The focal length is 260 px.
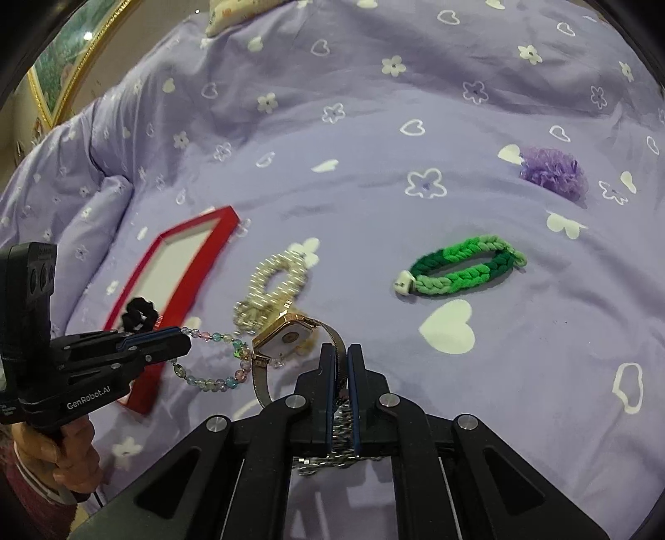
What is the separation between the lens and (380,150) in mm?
300

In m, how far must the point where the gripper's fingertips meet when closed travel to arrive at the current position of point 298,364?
0.052

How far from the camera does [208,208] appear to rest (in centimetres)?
41.1

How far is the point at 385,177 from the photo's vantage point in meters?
0.263

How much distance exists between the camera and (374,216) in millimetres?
235

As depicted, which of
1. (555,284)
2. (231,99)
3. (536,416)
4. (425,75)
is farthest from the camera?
(231,99)

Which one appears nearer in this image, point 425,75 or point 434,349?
point 434,349

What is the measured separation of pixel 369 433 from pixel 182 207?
1.817ft

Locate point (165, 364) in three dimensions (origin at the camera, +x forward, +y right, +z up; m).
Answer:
(0.210, -0.177, -0.081)

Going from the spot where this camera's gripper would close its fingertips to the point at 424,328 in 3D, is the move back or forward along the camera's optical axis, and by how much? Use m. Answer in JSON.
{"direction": "forward", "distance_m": 0.028}

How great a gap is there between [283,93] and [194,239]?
319mm

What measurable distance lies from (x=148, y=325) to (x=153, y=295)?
0.309ft

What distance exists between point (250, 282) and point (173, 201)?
0.421m

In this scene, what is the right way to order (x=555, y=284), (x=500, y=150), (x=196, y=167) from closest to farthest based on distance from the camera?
1. (x=555, y=284)
2. (x=500, y=150)
3. (x=196, y=167)

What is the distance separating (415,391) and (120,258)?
0.687 metres

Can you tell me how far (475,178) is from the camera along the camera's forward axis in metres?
0.219

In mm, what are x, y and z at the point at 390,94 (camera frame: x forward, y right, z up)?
(334, 88, 317)

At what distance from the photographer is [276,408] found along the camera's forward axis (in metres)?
0.072

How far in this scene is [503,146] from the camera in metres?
0.243

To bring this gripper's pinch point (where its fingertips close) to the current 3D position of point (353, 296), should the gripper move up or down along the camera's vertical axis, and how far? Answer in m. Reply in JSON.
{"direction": "up", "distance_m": 0.028}

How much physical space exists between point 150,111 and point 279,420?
740 mm

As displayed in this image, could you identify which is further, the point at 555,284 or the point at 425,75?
the point at 425,75

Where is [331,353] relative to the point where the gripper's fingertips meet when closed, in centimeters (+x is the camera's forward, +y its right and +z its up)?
(-2.2, -0.4, 0.7)

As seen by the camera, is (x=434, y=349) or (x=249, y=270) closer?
(x=434, y=349)

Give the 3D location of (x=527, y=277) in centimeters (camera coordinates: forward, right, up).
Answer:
(14.4, 13.3, 0.5)

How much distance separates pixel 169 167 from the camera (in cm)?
48.7

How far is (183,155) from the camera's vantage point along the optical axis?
465 mm
